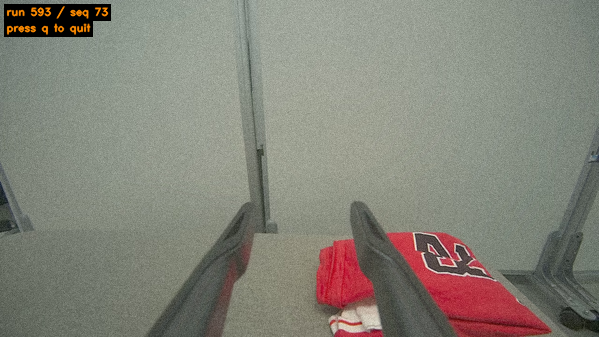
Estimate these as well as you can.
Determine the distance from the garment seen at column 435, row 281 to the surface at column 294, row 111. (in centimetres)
56.9 cm

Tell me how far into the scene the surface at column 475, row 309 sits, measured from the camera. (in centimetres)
21.8 cm

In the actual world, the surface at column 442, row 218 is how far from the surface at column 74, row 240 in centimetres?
97.8 cm

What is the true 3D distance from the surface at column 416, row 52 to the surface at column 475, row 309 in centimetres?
62.3 cm

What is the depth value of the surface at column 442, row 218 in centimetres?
74.4 cm

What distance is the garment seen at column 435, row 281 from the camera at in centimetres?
24.7 cm

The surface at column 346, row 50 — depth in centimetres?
61.8 cm

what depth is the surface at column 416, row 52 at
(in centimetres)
60.0 cm

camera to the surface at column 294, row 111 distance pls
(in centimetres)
68.4 cm

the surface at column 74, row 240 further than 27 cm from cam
Yes

